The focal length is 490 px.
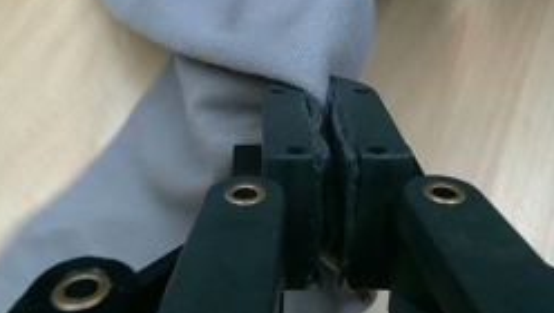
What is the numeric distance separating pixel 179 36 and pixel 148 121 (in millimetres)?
77

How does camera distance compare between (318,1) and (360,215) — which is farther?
(318,1)

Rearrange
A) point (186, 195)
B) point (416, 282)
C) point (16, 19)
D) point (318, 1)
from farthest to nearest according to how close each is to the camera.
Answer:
point (16, 19)
point (186, 195)
point (318, 1)
point (416, 282)

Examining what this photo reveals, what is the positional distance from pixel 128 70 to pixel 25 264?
0.10 metres

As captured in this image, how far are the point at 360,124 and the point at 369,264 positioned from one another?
0.03m

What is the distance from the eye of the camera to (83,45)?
25.6cm

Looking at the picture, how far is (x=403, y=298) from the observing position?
3.25 inches

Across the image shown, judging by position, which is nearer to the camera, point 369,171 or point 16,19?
point 369,171

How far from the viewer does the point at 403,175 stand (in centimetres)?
8.7

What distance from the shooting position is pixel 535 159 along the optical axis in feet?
0.71

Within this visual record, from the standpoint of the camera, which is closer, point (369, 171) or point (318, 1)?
point (369, 171)

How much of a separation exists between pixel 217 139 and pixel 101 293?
0.09 m

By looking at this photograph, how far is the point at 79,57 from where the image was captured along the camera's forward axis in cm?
25.2

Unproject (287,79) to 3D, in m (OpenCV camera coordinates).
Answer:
(0.003, -0.021, 0.130)

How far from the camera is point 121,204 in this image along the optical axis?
0.695 feet

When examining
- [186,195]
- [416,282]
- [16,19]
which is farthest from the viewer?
[16,19]

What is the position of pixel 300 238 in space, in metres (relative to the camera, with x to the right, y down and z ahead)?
(0.004, 0.015, 0.089)

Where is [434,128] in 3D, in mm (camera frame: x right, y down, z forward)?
(74, -13, 225)

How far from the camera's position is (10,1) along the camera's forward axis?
0.897 feet

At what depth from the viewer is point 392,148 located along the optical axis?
8.8cm

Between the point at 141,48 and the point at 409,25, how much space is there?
0.14 m

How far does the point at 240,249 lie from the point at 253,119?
3.51 inches

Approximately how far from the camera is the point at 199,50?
0.503 ft
